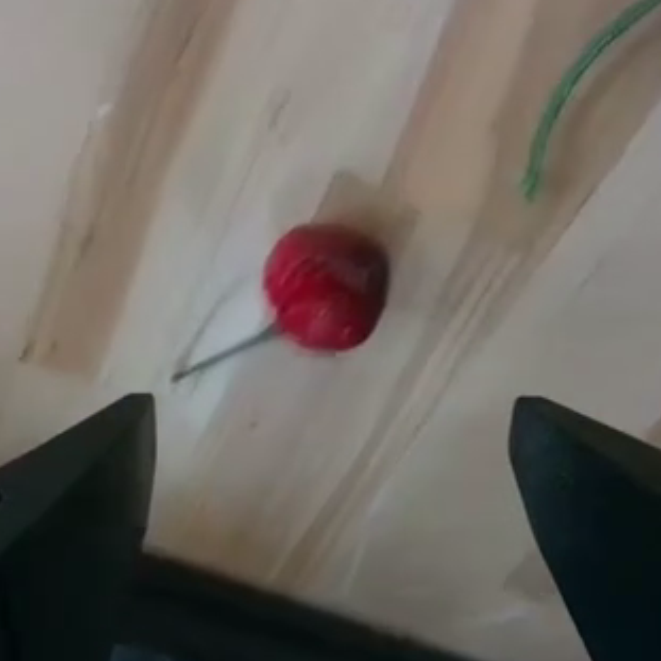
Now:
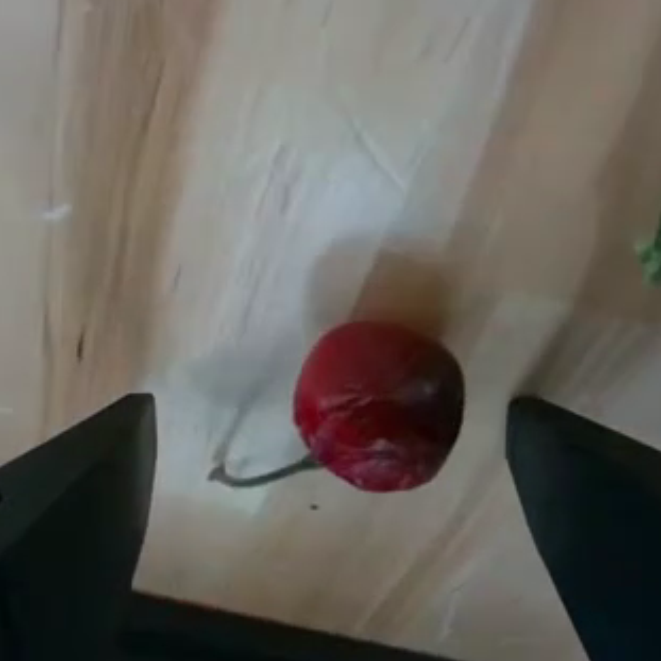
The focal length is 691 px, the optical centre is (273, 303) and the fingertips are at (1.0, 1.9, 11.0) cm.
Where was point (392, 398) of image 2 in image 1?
[337, 276]
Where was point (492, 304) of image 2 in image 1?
[414, 223]
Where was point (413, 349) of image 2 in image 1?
[355, 243]
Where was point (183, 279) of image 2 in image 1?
[186, 181]
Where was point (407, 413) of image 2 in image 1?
[348, 283]
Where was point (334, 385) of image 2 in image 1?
[295, 257]
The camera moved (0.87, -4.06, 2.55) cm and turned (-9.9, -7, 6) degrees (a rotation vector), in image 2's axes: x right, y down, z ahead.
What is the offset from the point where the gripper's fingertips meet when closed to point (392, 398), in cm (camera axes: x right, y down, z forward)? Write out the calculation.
Same point in image 1: (337, 276)
Lens distortion: small
With the camera's turn undone = (337, 276) rotated by (9.9, 7, -6) degrees = (416, 141)
Parallax in y = 141 − 398 = -257 px
Pixels from centre = 141 − 303 = -162 px
Depth = (focal length × move down − pixels from centre × move ahead) ÷ parallax = (691 × (-4.06) − (-162) × 2.55) ÷ (-257) = (-2805.46 − (-413.1)) ÷ (-257) = -2392.36 ÷ (-257) = 9.3 cm
Right of the camera = (x − centre x) × depth ÷ focal length = (392 − 273) × 9.3 ÷ 691 = 1.6 cm
Down from the camera = (y − centre y) × depth ÷ focal length = (398 − 303) × 9.3 ÷ 691 = 1.3 cm
Offset = (right, down, depth) − fingertips = (1.6, 1.3, 9.3) − (1.0, 1.9, 11.0) = (0.6, -0.6, -1.7) cm
Between the fingers? maybe
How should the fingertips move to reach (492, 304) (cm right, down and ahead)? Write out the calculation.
Same point in image 1: (414, 223)
Lens distortion: small
With the camera's turn undone = (414, 223) rotated by (9.9, 7, -6) degrees = (496, 73)
Parallax in y = 73 − 304 = -231 px
Pixels from centre = 73 − 303 = -230 px
Depth = (focal length × move down − pixels from centre × move ahead) ÷ parallax = (691 × (-4.06) − (-230) × 2.55) ÷ (-231) = (-2805.46 − (-586.5)) ÷ (-231) = -2218.96 ÷ (-231) = 9.6 cm
Right of the camera = (x − centre x) × depth ÷ focal length = (492 − 273) × 9.6 ÷ 691 = 3.0 cm
Down from the camera = (y − centre y) × depth ÷ focal length = (304 − 303) × 9.6 ÷ 691 = 0.0 cm
Offset = (right, down, depth) − fingertips = (3.0, 0.0, 9.6) − (1.0, 1.9, 11.0) = (2.0, -1.9, -1.4) cm
Between the fingers? no
